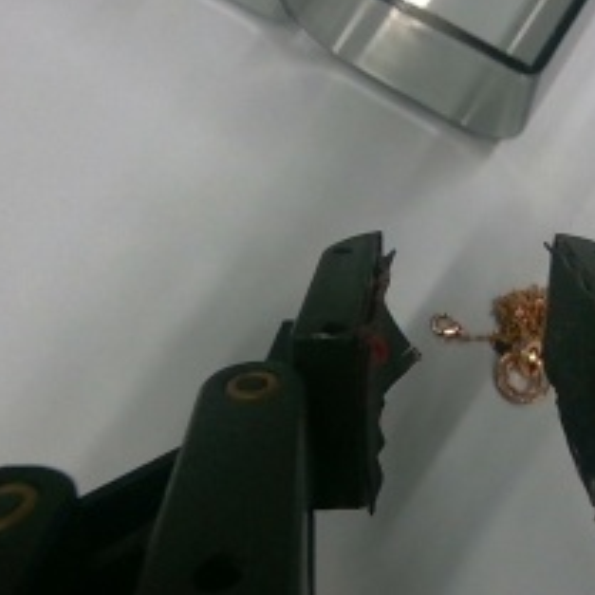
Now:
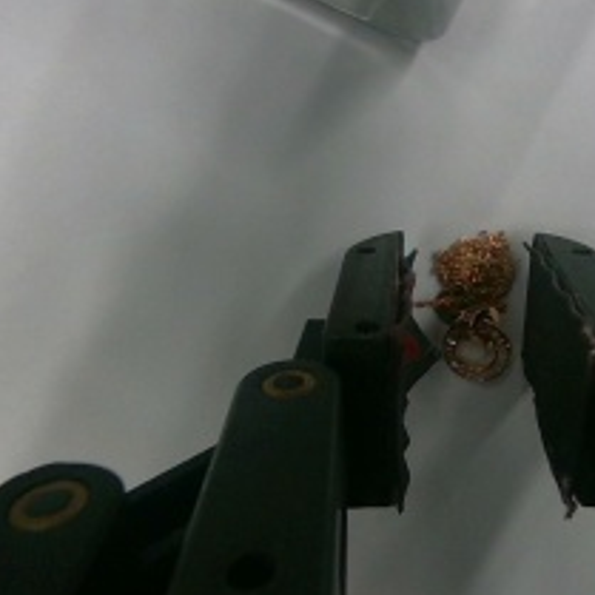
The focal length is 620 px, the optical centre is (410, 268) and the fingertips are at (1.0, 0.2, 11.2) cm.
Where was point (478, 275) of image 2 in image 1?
[530, 315]
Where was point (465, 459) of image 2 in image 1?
[508, 476]
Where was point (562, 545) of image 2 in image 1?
[594, 559]
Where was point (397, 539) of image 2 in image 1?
[413, 557]
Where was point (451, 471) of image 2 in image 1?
[496, 492]
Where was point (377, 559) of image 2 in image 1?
[388, 575]
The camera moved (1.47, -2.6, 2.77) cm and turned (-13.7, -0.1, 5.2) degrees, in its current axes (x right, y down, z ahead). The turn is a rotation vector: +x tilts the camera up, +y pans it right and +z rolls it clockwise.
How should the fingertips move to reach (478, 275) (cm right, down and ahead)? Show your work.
Match in image 1: (530, 315)
Lens distortion: small
With the camera's turn undone = (530, 315) rotated by (13.7, 0.1, -5.2) degrees = (530, 155)
Shift in y = 155 - 275 = -120 px
Pixels from centre = 155 - 268 = -113 px
Depth = (focal length * move down - pixels from centre * move ahead) / shift = (620 * (-2.6) - (-113) * 2.77) / (-120) = (-1612 - (-313.01)) / (-120) = -1298.99 / (-120) = 10.8 cm
Right of the camera = (x - centre x) * depth / focal length = (478 - 410) * 10.8 / 620 = 1.2 cm
Down from the camera = (y - centre y) * depth / focal length = (275 - 268) * 10.8 / 620 = 0.1 cm
Offset = (right, down, depth) - fingertips = (1.2, 0.1, 10.8) - (1.0, 0.2, 11.2) = (0.2, -0.1, -0.4) cm
Between the fingers? yes
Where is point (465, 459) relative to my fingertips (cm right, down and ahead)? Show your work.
Match in image 1: (508, 476)
Lens distortion: small
With the camera's turn undone = (508, 476) rotated by (13.7, 0.1, -5.2) degrees = (516, 312)
Shift in y = 312 - 459 = -147 px
Pixels from centre = 312 - 268 = 44 px
Depth = (focal length * move down - pixels from centre * move ahead) / shift = (620 * (-2.6) - 44 * 2.77) / (-147) = (-1612 - 121.88) / (-147) = -1733.88 / (-147) = 11.8 cm
Right of the camera = (x - centre x) * depth / focal length = (465 - 410) * 11.8 / 620 = 1.0 cm
Down from the camera = (y - centre y) * depth / focal length = (459 - 268) * 11.8 / 620 = 3.6 cm
Offset = (right, down, depth) - fingertips = (1.0, 3.6, 11.8) - (1.0, 0.2, 11.2) = (0.0, 3.4, 0.6) cm
Between the fingers? no
